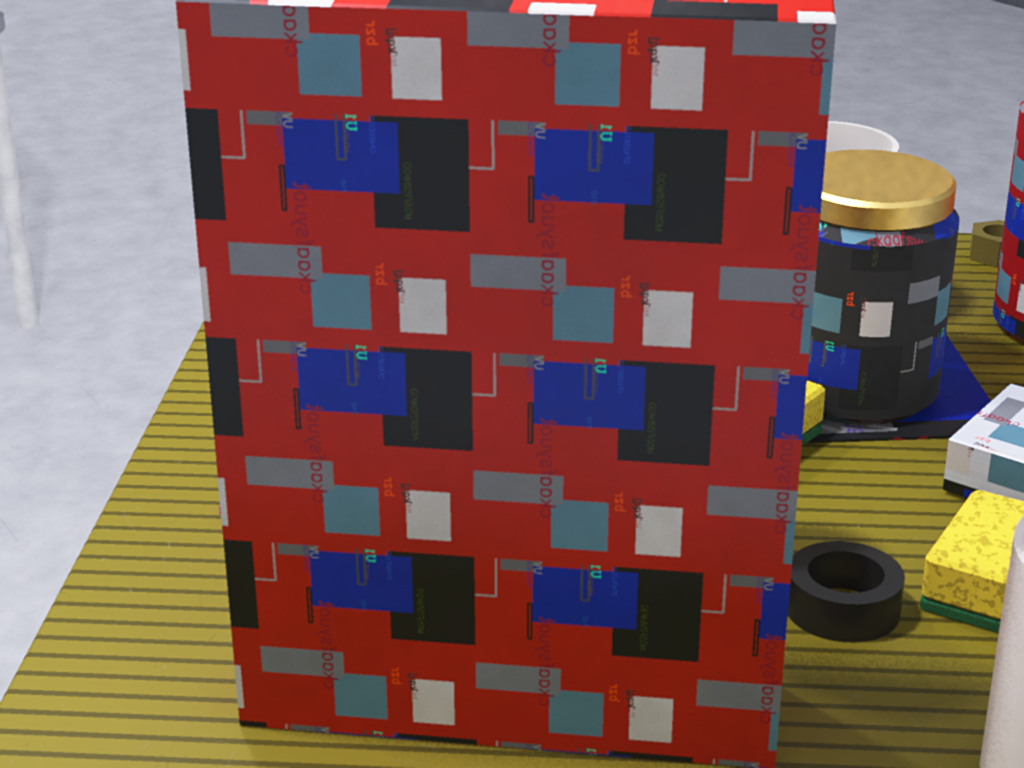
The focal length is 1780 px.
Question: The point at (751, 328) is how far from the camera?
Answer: 58.1 cm

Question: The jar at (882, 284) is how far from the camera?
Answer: 85.7 cm

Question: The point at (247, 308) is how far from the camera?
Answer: 60.2 cm

